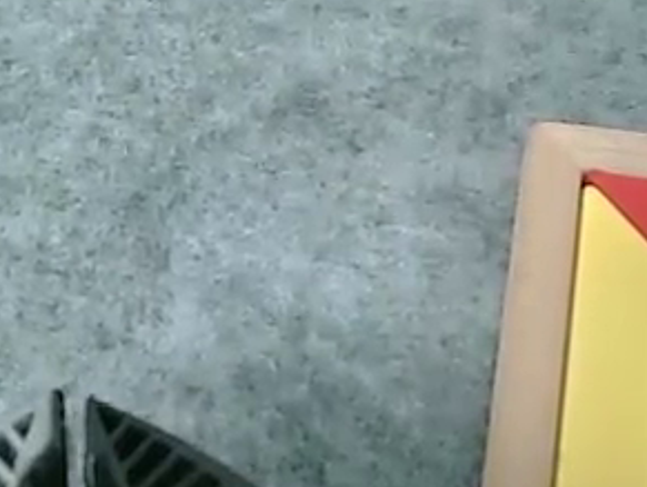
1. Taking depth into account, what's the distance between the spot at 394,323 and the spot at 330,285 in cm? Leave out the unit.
1.4
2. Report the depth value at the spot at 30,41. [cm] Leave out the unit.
22.3
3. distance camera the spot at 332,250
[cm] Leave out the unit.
20.1
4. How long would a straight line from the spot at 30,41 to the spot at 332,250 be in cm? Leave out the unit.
8.6
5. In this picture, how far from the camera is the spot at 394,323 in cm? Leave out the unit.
19.5
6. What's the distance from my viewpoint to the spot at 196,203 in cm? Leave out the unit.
20.5
